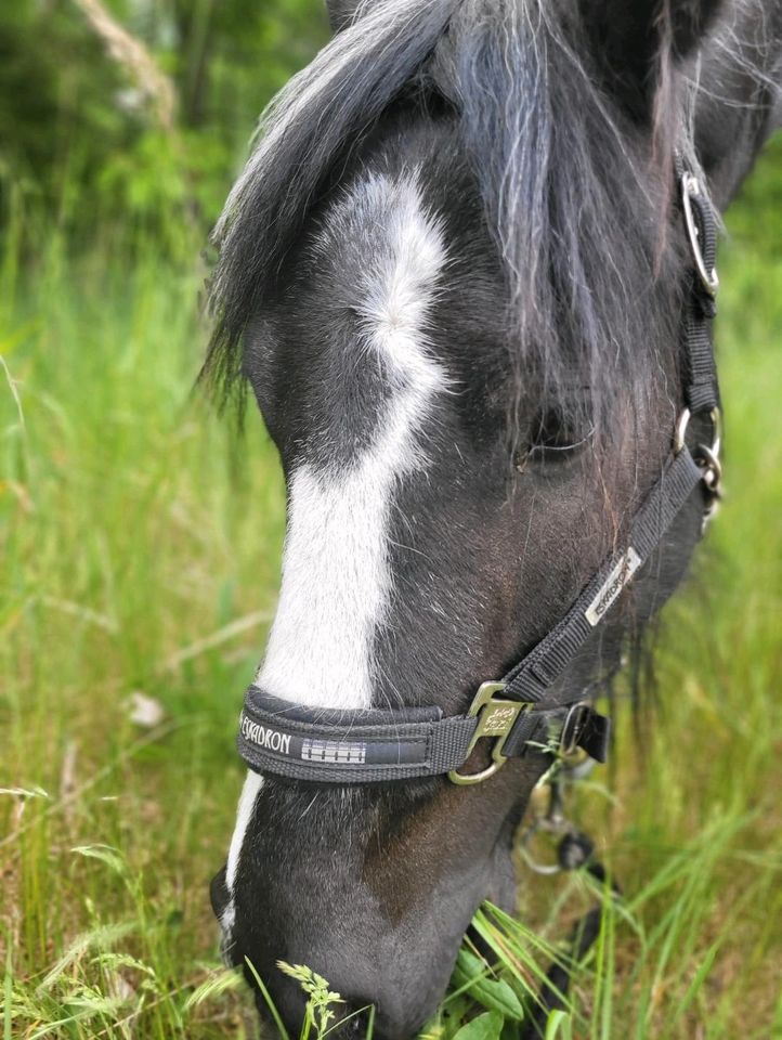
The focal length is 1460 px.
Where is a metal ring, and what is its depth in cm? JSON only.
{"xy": [695, 234], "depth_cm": 78.2}
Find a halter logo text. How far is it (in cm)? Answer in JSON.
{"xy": [613, 586], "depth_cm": 77.6}
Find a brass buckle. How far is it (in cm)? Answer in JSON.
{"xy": [490, 727], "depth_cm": 74.5}
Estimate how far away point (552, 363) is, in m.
0.705
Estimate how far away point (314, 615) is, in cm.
69.8
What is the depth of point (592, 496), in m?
0.746
